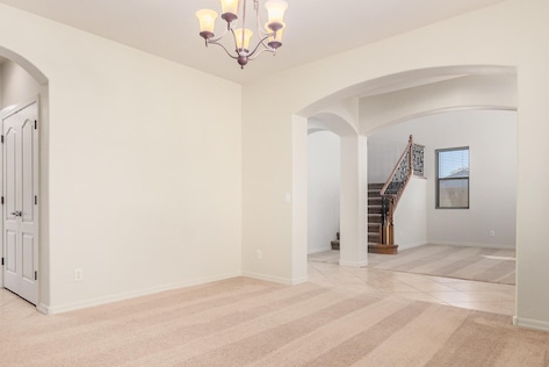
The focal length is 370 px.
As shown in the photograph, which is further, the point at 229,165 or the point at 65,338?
the point at 229,165

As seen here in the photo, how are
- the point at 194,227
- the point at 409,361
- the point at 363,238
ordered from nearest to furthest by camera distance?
1. the point at 409,361
2. the point at 194,227
3. the point at 363,238

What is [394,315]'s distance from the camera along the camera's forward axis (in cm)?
372

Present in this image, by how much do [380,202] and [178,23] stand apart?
714cm

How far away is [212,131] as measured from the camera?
535cm

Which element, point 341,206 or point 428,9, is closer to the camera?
point 428,9

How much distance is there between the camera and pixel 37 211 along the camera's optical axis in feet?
12.1

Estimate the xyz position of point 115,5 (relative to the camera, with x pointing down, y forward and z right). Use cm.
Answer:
(-164, 342, -148)

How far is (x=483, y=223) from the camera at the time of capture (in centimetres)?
997

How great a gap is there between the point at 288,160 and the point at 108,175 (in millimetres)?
2405

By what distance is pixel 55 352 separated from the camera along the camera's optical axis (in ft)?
8.37

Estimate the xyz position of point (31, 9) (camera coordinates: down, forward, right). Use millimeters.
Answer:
(-1642, 3431, -2304)

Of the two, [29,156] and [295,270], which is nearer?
[29,156]

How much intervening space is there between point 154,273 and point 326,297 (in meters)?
2.12

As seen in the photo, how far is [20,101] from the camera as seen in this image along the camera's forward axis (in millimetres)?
4225

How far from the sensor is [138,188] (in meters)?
4.32

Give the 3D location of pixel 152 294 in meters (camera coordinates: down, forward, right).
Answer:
(1.35, 4.34, -1.49)

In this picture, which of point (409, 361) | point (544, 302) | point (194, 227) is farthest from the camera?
point (194, 227)

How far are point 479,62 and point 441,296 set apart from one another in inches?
104

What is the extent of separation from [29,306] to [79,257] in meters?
0.83

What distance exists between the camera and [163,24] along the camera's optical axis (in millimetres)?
3829

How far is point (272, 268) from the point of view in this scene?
531 cm

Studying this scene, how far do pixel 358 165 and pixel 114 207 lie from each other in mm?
4467
